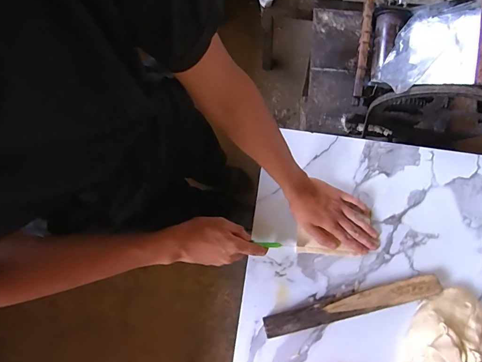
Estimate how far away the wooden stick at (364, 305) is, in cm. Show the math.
Edges: (263, 326), (439, 281)
True span ≈ 30.9 cm
Span in pixels = √((439 - 263)² + (326 - 281)²) = 182 px
Focal length ≈ 340 px
Distance from the camera = focal length × true span / span in pixels = 340 × 30.9 / 182 = 57.7 cm
